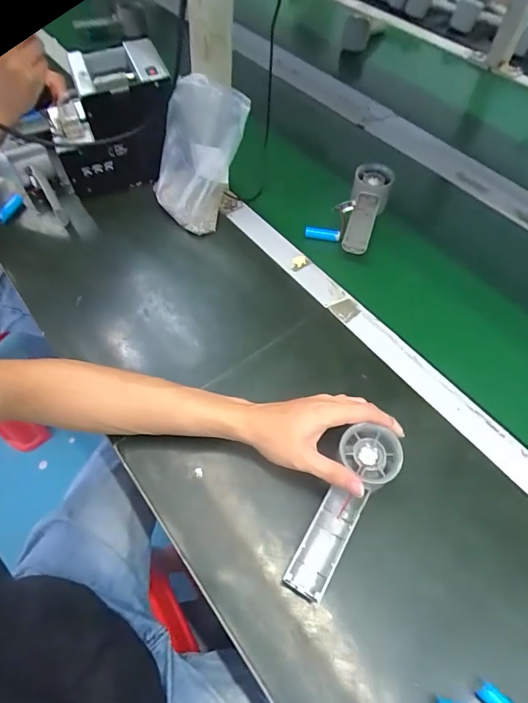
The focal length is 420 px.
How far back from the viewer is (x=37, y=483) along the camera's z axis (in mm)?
1110

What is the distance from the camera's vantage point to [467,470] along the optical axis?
1.424ft

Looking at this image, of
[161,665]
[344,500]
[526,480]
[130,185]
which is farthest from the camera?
[130,185]

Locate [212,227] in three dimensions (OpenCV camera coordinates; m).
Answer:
(-0.073, -0.174, 0.588)

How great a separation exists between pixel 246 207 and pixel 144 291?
20.0 centimetres

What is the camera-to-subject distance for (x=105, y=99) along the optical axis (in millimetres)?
540

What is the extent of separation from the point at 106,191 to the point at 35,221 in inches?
4.41

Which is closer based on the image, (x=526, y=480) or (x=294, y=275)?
(x=526, y=480)

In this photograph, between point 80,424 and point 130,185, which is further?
point 130,185

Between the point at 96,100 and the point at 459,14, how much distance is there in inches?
35.17

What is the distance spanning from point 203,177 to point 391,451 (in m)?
0.442

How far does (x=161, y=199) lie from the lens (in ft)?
1.945

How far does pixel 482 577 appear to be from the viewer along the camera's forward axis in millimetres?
382

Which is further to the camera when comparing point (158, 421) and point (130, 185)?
point (130, 185)

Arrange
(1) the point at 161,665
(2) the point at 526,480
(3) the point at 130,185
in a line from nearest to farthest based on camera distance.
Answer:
(2) the point at 526,480 < (1) the point at 161,665 < (3) the point at 130,185

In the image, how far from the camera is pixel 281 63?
0.857 meters

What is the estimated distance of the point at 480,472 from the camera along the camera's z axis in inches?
17.04

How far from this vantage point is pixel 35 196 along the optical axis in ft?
2.046

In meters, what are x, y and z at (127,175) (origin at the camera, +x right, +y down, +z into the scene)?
(-0.202, -0.261, 0.622)

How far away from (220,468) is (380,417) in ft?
0.566

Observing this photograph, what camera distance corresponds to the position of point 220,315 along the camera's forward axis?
1.862ft

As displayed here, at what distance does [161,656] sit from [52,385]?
0.355 metres

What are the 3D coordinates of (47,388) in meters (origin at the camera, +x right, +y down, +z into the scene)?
(-0.207, 0.036, 0.400)
